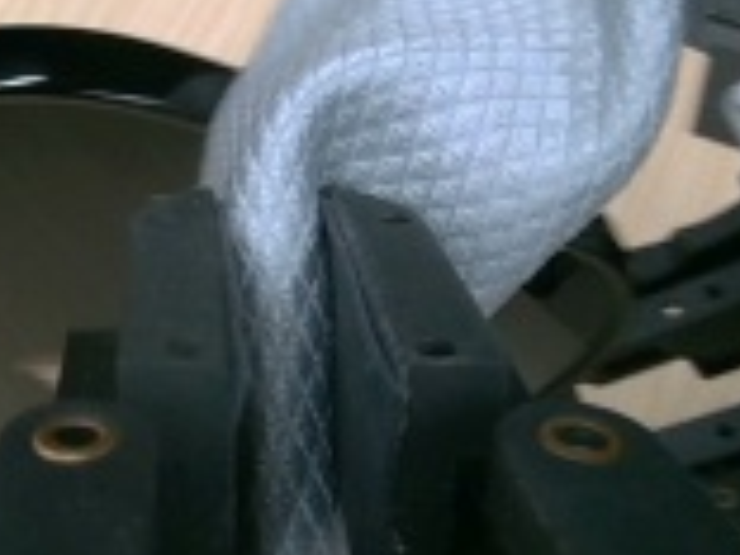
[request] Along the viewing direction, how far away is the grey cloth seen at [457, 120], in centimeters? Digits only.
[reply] 10.4
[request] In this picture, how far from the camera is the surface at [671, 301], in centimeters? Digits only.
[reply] 27.3
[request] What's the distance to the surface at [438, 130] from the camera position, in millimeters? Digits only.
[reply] 103
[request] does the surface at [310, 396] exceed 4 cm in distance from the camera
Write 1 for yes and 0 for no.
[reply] 1
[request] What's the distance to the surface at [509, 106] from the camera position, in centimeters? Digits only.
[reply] 10.6
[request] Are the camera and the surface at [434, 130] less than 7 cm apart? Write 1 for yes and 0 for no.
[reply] 0
